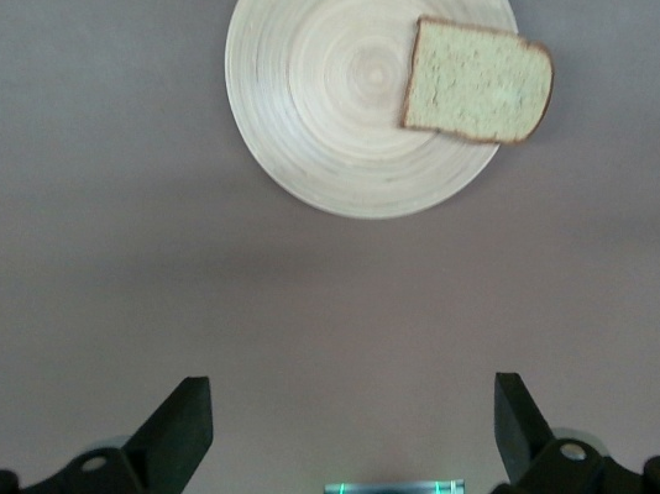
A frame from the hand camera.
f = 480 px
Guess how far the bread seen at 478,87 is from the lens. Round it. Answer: It's roughly 0.48 metres from the lens.
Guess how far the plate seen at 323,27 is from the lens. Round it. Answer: It's roughly 0.50 metres from the lens.
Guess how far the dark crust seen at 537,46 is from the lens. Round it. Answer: It's roughly 0.46 metres from the lens.
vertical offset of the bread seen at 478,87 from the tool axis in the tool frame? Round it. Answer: The TCP, moving up or down in the gripper's frame to center on the bread seen at 478,87, needs to go 0.15 metres up.
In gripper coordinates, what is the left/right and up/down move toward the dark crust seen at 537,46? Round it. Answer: Move the gripper 0.16 metres to the right and 0.19 metres up.
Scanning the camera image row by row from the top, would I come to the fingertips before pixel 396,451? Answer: Yes.
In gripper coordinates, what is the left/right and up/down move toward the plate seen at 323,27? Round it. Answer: To line the gripper up with the plate seen at 323,27 in its own frame, it should move 0.06 metres to the left and 0.22 metres up.
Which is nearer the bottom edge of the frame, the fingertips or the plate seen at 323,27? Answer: The fingertips are nearer the bottom of the frame than the plate seen at 323,27.
